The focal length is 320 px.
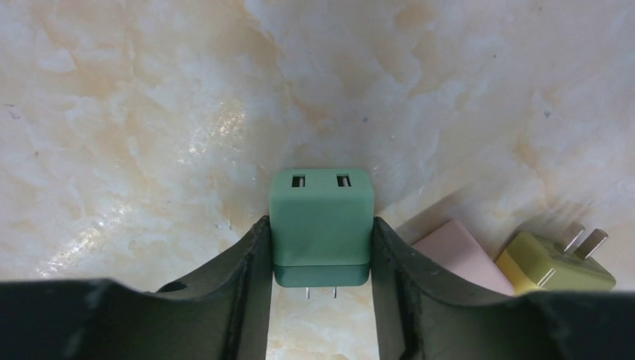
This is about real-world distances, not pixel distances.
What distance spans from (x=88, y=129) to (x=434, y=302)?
14.2 cm

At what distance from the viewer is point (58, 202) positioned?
0.144 metres

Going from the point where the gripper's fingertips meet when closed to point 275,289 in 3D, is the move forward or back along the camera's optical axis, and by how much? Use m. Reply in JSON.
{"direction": "forward", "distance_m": 0.024}

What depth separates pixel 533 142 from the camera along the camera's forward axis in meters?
0.141

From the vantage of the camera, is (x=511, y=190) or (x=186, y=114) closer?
(x=186, y=114)

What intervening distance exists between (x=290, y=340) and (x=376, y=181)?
0.377ft

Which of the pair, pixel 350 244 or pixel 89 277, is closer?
pixel 350 244

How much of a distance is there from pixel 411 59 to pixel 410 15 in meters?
0.015

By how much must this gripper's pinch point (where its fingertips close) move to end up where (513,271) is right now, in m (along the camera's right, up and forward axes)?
(0.091, -0.024, 0.004)

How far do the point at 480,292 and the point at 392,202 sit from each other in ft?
0.279

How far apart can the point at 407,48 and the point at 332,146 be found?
0.048 meters

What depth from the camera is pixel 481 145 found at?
0.141m

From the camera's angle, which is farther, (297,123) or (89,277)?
(89,277)

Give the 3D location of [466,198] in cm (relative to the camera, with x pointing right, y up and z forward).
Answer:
(6.8, -0.9, 15.3)

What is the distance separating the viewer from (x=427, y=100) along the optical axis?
131mm

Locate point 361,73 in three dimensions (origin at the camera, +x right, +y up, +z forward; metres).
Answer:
(0.015, 0.041, 0.125)

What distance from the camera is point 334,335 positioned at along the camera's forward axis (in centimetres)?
19.2

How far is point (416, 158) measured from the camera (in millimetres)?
142

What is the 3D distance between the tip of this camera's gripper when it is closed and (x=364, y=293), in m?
0.056

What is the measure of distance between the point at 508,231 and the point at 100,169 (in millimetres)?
194

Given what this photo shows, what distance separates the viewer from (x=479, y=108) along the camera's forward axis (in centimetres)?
13.3

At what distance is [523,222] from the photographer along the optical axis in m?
0.161

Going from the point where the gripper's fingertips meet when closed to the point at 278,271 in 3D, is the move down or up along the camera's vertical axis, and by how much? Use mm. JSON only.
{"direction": "down", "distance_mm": 18}

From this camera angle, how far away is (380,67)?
0.124 meters

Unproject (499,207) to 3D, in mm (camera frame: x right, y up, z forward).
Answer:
(85, -13, 156)
